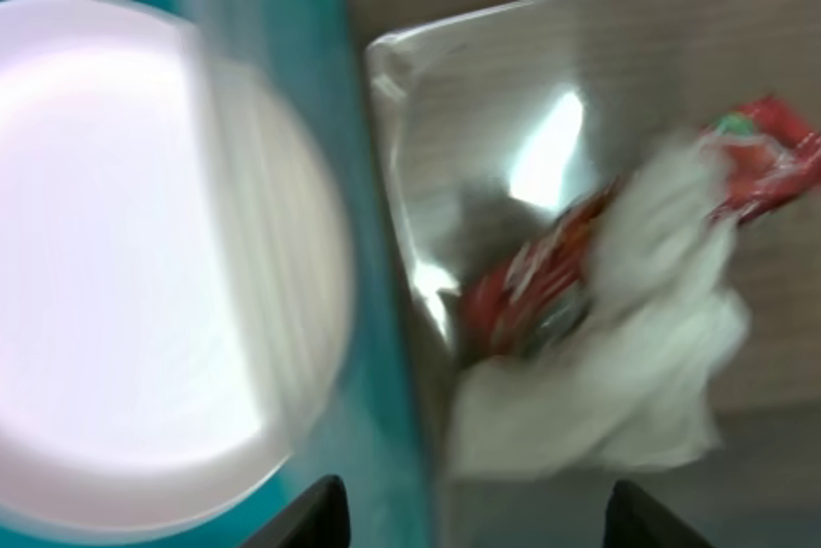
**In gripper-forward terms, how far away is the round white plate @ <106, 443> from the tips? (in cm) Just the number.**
10.3

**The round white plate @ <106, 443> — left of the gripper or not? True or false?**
true

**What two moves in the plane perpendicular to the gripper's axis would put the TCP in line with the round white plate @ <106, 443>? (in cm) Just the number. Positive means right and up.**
-14.7, -6.9

